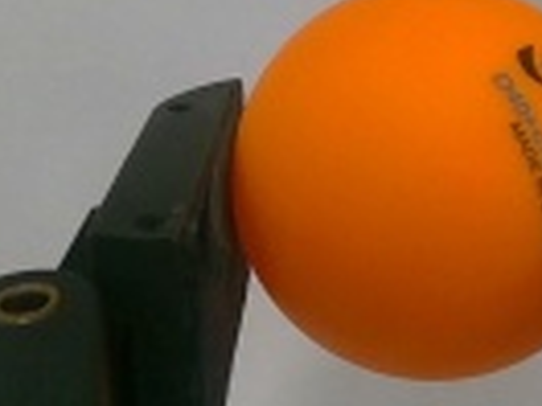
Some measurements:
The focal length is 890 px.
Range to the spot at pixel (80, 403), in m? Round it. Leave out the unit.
0.06
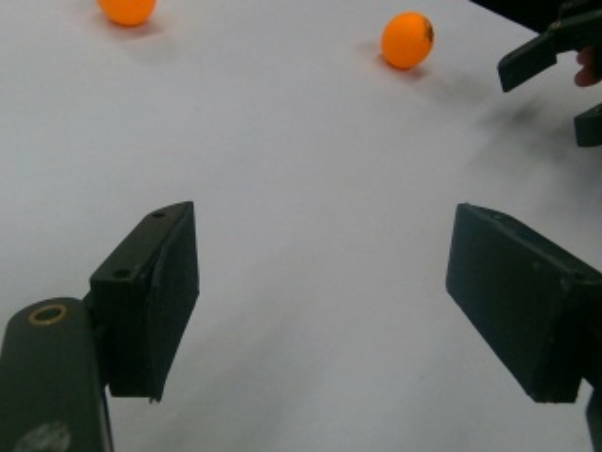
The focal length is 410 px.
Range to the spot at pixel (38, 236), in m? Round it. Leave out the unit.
0.17
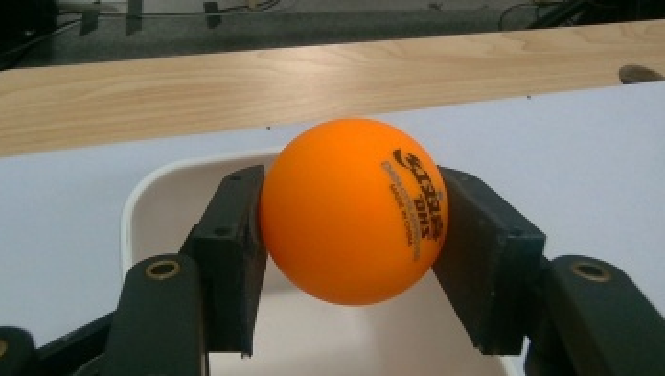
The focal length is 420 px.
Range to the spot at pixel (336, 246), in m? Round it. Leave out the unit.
0.08
